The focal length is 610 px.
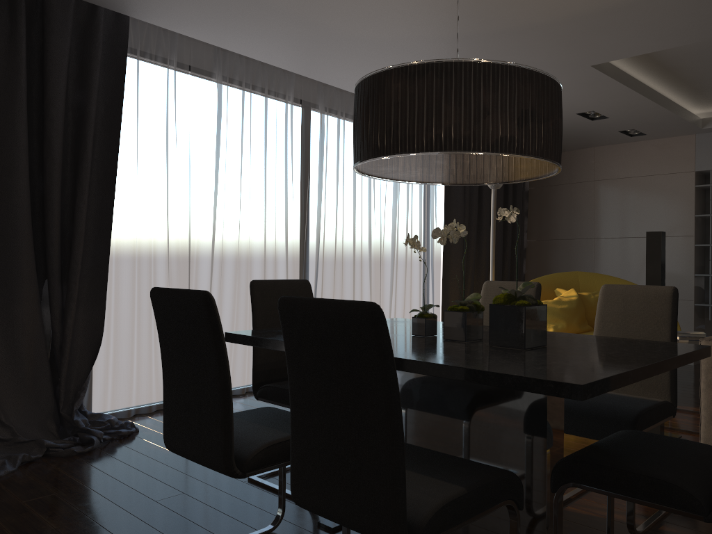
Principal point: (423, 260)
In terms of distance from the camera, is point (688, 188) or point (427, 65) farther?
point (688, 188)

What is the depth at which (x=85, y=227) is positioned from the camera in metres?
3.75

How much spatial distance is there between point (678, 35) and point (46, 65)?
3770 mm

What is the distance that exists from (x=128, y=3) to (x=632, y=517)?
143 inches

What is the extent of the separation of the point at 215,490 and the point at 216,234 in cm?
233

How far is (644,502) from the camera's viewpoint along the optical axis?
167 centimetres

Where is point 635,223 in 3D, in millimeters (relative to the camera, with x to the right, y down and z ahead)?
(2444, -430, 7032)

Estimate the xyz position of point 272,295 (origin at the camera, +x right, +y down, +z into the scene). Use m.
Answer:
(-0.75, 0.17, 3.05)

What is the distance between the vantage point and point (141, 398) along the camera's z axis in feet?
13.7

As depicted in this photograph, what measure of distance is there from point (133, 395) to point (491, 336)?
9.81 ft

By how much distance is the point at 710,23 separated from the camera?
3.64 metres

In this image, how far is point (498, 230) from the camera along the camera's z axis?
7.48 m

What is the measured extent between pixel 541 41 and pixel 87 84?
2813 millimetres

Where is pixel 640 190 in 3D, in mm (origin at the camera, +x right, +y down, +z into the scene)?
(2490, -802, 7000)

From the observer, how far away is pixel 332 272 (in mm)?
5632

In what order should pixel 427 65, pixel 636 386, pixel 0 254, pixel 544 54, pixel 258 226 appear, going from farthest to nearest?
pixel 258 226
pixel 544 54
pixel 0 254
pixel 636 386
pixel 427 65

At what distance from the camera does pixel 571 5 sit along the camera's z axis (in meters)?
3.40

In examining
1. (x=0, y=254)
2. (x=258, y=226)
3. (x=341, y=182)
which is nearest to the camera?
(x=0, y=254)

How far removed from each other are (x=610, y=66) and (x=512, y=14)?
4.80 ft

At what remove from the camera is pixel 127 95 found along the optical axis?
407 centimetres

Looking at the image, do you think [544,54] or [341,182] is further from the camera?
[341,182]

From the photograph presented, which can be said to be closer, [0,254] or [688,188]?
[0,254]

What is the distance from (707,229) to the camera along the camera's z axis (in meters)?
6.86
